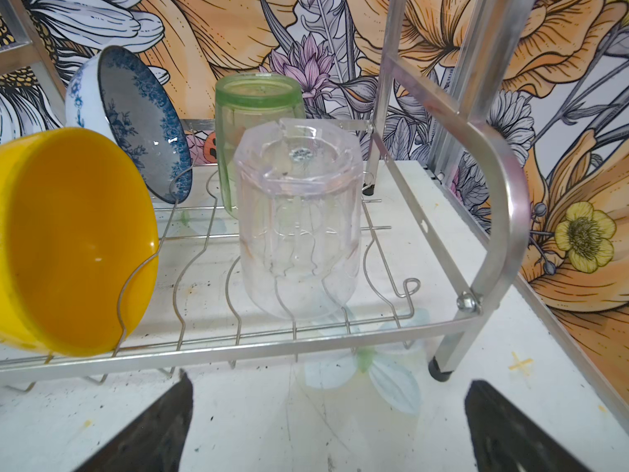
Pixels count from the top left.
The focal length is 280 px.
Since the blue-and-white bowl located at [118, 99] won't move, the green tumbler located at [256, 99] must go to the left in the image to meet it.
the depth move for the green tumbler located at [256, 99] to reach the yellow bowl located at [20, 242], relative to the camera, is closer
The yellow bowl located at [20, 242] is the target; the vertical direction the blue-and-white bowl located at [118, 99] needs to travel in the image is down.
